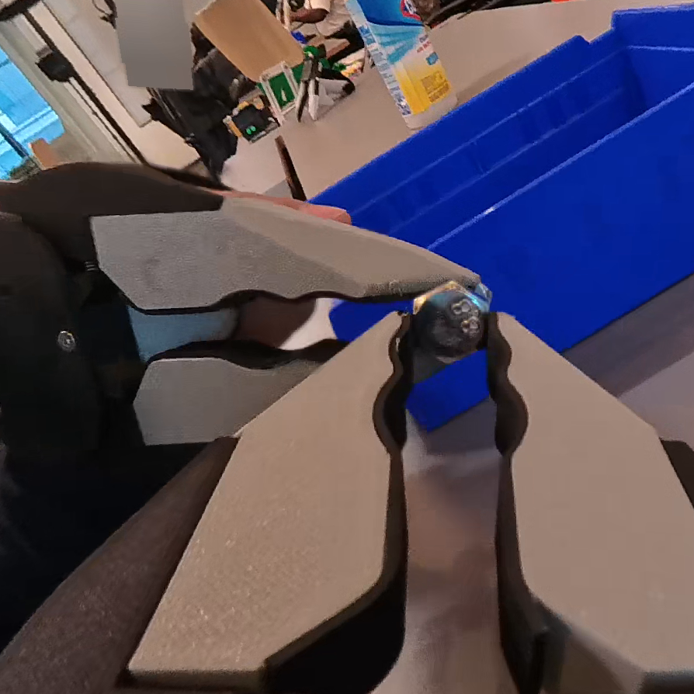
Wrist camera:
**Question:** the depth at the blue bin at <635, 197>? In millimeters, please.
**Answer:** 300 millimeters from the camera.

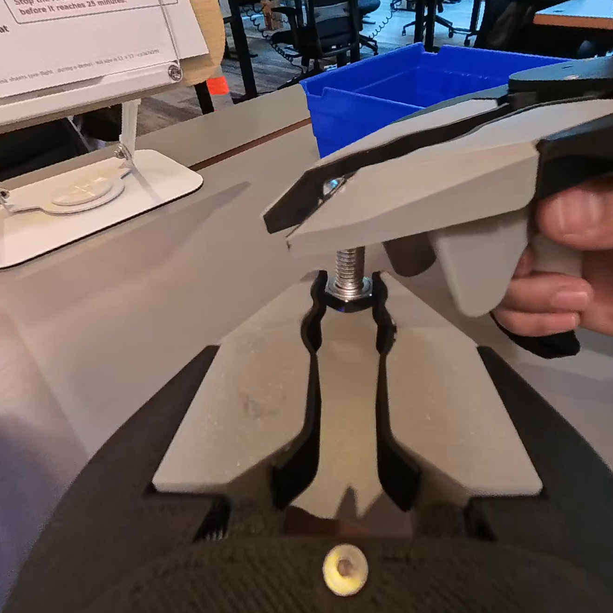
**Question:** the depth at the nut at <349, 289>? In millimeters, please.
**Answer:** 126 millimeters from the camera.

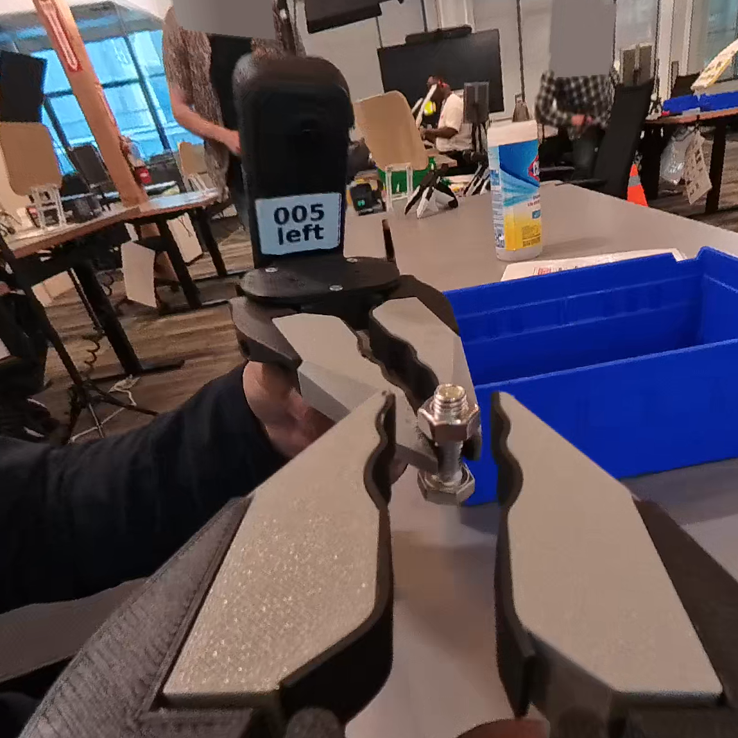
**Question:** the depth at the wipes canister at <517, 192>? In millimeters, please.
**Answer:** 908 millimeters from the camera.

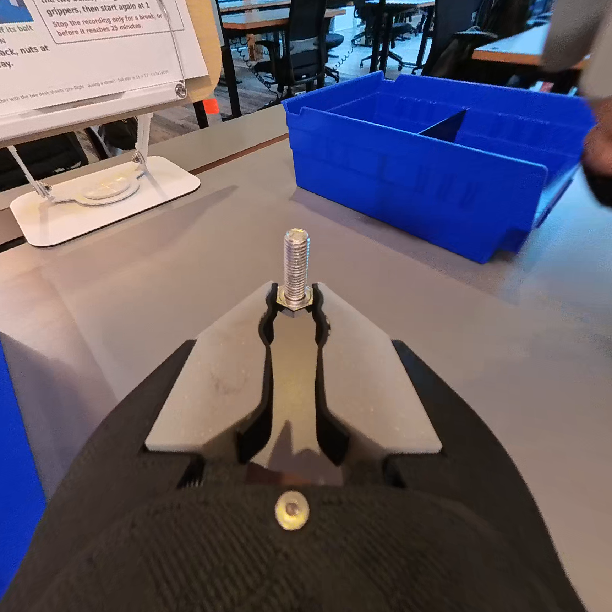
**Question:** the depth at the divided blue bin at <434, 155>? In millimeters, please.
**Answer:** 262 millimeters from the camera.

